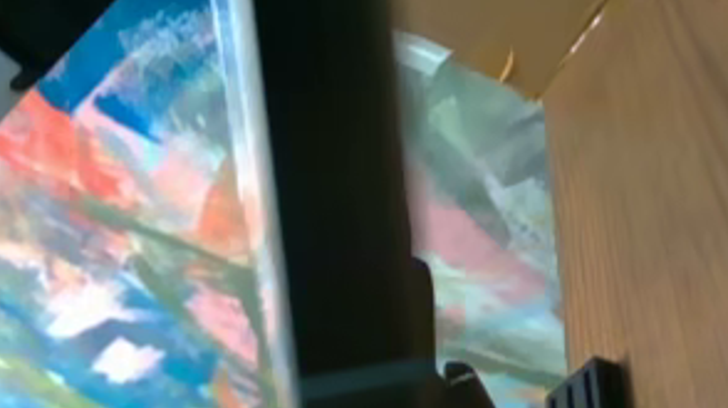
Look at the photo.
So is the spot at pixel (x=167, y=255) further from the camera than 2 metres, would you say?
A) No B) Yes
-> A) No
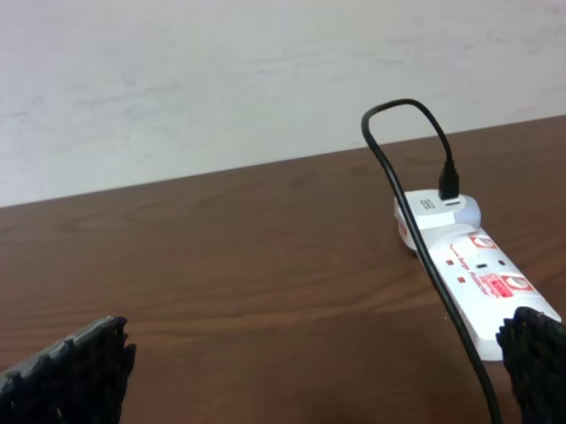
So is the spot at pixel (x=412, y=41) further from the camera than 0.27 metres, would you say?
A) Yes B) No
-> A) Yes
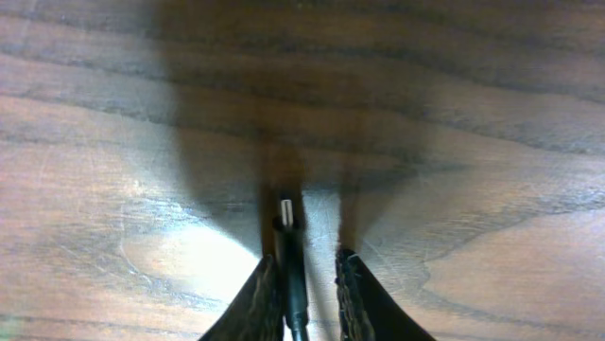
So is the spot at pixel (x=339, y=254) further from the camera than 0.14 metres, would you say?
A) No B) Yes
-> A) No
